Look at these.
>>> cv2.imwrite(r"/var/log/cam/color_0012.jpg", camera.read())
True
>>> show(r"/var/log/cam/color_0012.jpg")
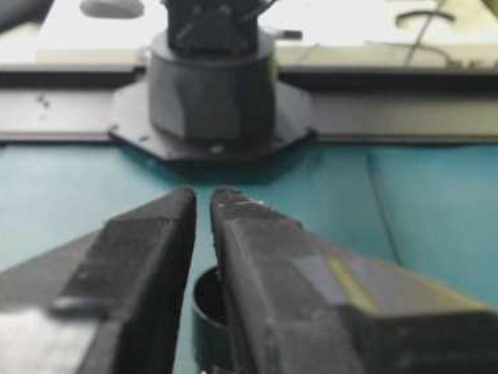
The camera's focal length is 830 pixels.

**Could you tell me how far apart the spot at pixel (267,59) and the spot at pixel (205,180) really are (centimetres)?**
About 12.8 cm

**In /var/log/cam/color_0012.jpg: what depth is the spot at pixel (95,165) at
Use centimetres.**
About 79.2 cm

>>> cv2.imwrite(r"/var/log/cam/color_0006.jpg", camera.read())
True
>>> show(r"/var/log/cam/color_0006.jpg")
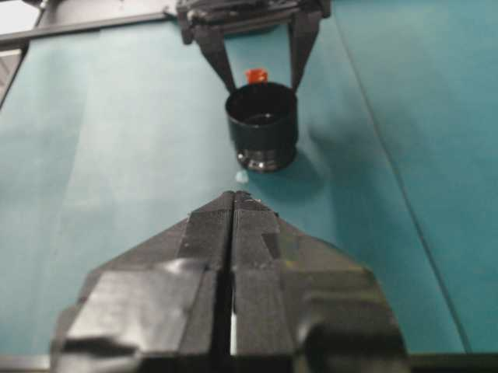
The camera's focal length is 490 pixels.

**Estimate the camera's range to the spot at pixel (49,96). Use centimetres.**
About 64.0 cm

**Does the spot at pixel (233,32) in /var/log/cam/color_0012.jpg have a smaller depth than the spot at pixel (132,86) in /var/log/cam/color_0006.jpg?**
No

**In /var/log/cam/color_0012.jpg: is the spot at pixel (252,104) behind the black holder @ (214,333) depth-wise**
Yes

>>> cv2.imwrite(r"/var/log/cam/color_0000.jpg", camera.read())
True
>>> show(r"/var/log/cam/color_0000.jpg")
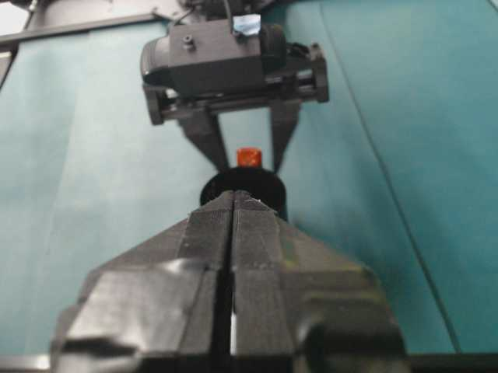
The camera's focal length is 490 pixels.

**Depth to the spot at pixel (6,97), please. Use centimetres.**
About 65.4 cm

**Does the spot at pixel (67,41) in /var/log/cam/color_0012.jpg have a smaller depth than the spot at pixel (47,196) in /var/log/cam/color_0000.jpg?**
No

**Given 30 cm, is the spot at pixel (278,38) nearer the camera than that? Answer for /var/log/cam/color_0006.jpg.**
No

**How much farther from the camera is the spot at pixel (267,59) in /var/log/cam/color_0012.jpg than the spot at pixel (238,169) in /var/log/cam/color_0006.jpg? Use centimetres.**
27.7 cm

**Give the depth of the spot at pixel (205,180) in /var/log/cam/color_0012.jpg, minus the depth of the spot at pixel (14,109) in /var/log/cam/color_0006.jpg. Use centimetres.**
14.3 cm

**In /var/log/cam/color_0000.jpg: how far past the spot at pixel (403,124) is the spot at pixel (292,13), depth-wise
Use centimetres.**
About 20.3 cm

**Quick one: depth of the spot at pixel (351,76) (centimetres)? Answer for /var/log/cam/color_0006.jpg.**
About 60.3 cm

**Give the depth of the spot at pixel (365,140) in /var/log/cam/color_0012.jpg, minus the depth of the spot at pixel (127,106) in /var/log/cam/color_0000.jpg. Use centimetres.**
23.7 cm

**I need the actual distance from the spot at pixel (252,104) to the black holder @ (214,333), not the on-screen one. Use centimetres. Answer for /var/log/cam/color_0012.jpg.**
About 36.8 cm

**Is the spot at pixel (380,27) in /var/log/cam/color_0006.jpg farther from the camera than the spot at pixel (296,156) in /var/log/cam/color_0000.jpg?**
Yes

